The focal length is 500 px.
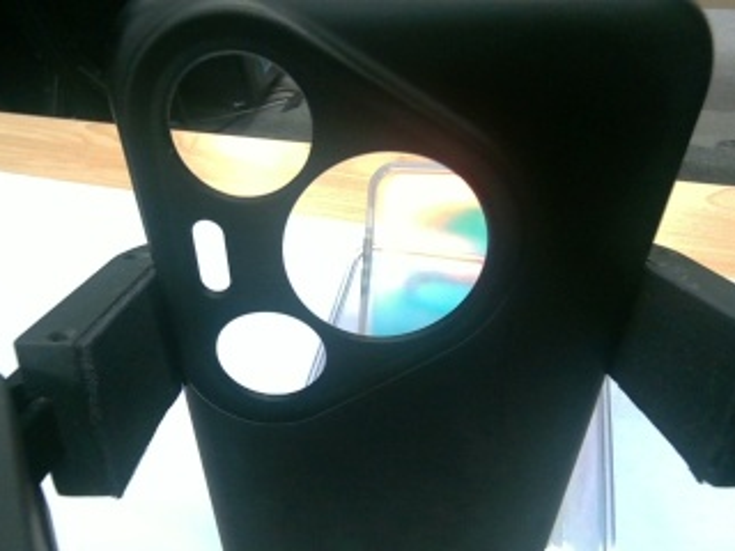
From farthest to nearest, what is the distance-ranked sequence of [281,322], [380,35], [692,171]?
[692,171] > [281,322] > [380,35]

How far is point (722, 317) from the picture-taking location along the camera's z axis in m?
0.069

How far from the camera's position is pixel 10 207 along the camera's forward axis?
1.242 ft

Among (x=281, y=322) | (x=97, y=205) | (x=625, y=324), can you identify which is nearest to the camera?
(x=625, y=324)

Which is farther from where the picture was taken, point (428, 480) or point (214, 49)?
point (428, 480)

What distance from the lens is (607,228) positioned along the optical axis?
77mm

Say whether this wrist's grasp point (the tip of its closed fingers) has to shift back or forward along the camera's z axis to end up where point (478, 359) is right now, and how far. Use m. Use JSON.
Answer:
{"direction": "back", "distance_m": 0.026}

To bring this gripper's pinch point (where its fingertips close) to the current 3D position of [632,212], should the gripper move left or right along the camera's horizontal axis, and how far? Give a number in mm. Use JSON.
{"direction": "right", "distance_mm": 34}

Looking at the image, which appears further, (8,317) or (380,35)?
(8,317)

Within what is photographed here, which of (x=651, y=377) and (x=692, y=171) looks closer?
(x=651, y=377)

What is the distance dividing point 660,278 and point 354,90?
5.6cm

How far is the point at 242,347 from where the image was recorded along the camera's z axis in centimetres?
27.7

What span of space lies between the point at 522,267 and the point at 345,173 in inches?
12.89

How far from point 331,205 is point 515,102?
30.9 cm

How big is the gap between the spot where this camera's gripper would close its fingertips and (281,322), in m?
0.182

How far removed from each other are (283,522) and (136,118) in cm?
8.2

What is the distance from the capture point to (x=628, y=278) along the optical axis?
3.21 inches

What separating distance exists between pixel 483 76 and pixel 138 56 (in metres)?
0.046

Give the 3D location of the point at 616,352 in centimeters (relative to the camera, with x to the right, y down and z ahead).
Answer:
(4.4, 1.4, 8.9)

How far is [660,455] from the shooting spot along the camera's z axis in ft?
0.703

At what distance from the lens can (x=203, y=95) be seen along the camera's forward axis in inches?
58.73

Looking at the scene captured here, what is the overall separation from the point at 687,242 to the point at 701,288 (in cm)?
28.6

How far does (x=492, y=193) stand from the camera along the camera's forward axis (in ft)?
0.244

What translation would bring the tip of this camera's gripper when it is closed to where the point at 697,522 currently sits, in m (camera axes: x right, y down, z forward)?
(0.123, 0.090, 0.085)

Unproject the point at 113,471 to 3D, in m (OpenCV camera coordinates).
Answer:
(-0.036, 0.028, 0.069)

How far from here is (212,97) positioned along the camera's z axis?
1519mm

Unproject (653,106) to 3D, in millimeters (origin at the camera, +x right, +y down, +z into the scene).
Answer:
(39, -23, 69)
